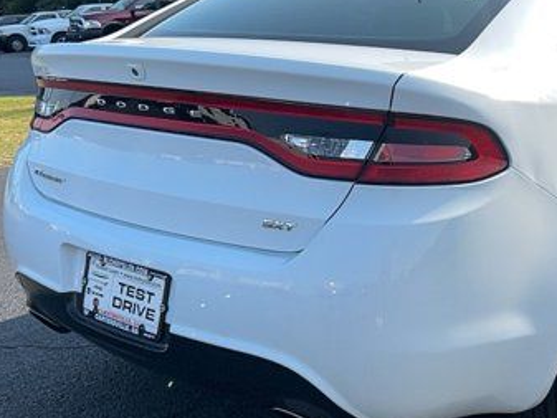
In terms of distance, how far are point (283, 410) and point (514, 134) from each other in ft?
3.09

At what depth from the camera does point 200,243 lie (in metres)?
2.40

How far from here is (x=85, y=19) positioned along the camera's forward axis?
28.6 m

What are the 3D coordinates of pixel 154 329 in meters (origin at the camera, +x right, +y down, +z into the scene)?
(-0.34, 0.33, 2.49)

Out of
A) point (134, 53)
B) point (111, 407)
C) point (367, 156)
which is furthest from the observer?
point (111, 407)

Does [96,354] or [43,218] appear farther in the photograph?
[96,354]

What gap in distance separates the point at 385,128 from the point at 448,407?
0.76m

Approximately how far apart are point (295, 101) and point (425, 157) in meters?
0.37

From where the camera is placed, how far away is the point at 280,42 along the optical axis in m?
2.71

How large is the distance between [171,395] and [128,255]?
1.02 m

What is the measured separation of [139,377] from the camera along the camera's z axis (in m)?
3.53

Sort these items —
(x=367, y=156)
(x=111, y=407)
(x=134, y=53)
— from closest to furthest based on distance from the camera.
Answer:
(x=367, y=156), (x=134, y=53), (x=111, y=407)

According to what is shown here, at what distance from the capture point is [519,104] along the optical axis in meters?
2.30

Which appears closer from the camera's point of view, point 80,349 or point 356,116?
point 356,116

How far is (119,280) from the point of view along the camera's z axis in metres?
2.58

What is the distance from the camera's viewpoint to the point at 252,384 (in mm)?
2358

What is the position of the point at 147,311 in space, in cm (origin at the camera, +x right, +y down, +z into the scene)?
(-35, 28, 250)

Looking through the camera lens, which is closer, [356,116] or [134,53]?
[356,116]

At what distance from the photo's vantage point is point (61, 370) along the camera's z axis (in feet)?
11.9

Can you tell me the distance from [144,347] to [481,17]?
1.37 meters

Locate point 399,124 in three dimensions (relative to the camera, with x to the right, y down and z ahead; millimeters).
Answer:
(299, -209, 2189)

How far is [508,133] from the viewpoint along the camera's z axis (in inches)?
88.1

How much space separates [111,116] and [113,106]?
31 millimetres
